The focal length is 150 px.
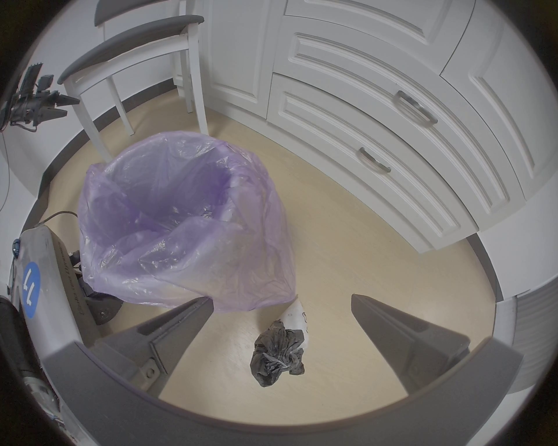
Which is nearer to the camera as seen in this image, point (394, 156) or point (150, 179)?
point (150, 179)

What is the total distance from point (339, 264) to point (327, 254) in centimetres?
4.5

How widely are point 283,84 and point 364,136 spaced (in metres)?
0.29

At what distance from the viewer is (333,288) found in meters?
0.37

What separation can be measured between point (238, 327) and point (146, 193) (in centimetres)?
32.6

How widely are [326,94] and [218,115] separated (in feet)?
1.79

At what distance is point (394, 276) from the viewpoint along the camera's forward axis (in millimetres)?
407

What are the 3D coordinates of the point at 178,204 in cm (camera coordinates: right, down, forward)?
(-17.9, -3.3, 23.7)

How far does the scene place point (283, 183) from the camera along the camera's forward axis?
1.590 feet

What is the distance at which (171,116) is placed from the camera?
57.5 cm

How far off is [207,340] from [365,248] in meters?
0.50

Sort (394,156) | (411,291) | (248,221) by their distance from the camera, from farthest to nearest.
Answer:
(411,291)
(394,156)
(248,221)

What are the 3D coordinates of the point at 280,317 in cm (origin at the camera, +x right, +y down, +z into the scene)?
(0.5, 20.1, 28.9)

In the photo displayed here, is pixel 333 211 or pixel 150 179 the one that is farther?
pixel 333 211

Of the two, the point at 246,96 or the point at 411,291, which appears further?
the point at 246,96

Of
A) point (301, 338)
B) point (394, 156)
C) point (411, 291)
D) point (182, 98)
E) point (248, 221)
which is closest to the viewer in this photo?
point (248, 221)

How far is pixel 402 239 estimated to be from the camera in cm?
47.7

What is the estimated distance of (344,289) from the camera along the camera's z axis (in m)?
0.37

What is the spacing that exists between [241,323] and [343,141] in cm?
55.2

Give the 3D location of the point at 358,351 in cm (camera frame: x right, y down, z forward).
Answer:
(21.4, 34.4, 29.7)

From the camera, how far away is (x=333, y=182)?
52.8 cm

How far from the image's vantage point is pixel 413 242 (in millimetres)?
450

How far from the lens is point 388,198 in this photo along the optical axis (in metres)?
0.42
